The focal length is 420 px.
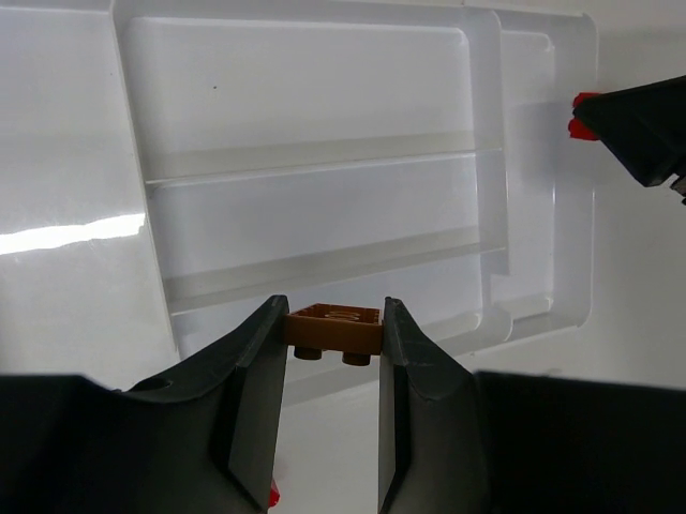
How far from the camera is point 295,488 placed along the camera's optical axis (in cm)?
34.1

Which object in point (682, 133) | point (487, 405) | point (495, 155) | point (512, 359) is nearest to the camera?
point (487, 405)

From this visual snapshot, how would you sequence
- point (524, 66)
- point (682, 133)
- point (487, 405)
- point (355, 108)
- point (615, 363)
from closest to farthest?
point (487, 405), point (682, 133), point (355, 108), point (524, 66), point (615, 363)

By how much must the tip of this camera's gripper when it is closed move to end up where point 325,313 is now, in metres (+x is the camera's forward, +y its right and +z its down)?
(0.002, 0.000, 0.002)

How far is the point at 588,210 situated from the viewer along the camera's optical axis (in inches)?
14.61

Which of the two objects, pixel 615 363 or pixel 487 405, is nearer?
pixel 487 405

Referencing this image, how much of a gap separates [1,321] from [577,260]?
446 millimetres

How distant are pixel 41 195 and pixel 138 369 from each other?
125 millimetres

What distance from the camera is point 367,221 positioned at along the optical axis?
32.9cm

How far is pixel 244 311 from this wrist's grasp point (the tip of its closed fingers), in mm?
167

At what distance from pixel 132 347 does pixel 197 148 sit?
13.9cm

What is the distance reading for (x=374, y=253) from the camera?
33.5cm

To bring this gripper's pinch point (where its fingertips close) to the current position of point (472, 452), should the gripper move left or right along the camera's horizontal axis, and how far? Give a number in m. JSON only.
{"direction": "right", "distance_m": 0.019}

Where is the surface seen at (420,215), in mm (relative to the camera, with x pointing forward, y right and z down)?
(347, 64, -37)

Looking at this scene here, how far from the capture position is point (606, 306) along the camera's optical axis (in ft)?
1.49

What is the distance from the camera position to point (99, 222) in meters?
0.26

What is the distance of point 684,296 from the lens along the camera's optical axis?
1.668ft

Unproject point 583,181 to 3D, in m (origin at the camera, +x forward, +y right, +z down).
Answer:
(0.372, 0.214, -0.071)

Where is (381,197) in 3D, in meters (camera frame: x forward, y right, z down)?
(0.331, 0.030, -0.050)

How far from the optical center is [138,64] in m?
0.26

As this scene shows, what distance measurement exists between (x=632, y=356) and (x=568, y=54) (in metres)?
0.34

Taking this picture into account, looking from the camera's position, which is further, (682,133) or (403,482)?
(682,133)

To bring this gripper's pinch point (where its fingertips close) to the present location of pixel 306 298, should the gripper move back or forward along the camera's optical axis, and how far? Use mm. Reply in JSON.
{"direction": "forward", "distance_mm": 169}

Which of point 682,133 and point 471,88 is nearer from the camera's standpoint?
point 682,133

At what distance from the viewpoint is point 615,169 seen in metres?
0.43

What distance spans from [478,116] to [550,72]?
0.10m

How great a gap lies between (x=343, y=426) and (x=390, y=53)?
0.984 feet
